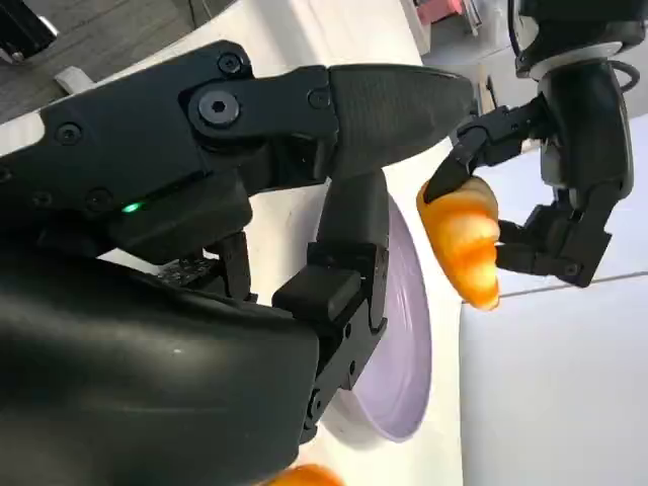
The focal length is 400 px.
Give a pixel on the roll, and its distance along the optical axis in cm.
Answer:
[464, 237], 22.6 cm

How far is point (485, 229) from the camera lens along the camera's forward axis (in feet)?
0.733

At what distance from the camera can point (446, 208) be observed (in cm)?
23.2

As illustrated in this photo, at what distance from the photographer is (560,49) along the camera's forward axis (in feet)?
0.662

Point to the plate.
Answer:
[406,335]

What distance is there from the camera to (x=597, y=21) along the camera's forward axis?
0.190 m

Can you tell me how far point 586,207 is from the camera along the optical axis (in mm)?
212

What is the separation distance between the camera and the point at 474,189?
0.231m

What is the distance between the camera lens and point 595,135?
0.663 feet

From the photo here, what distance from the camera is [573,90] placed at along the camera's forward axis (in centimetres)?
20.6
